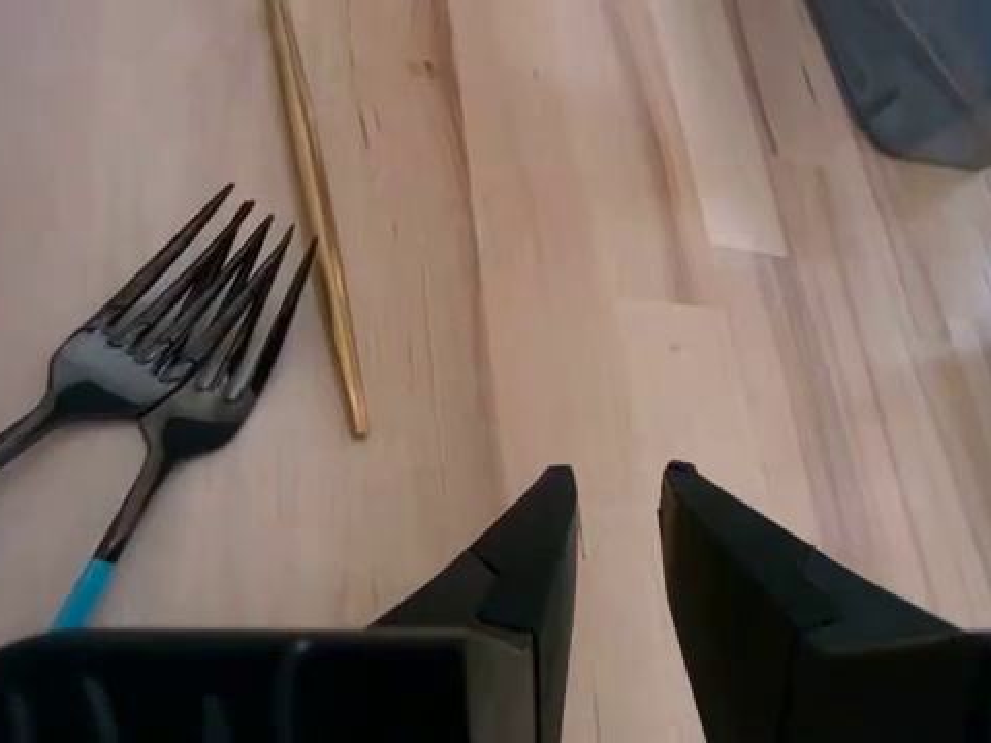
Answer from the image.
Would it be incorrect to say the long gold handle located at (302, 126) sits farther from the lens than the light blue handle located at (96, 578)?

no

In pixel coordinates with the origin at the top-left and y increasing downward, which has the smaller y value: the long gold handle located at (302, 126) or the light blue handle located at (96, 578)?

the long gold handle

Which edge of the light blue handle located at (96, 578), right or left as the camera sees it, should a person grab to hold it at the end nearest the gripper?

right

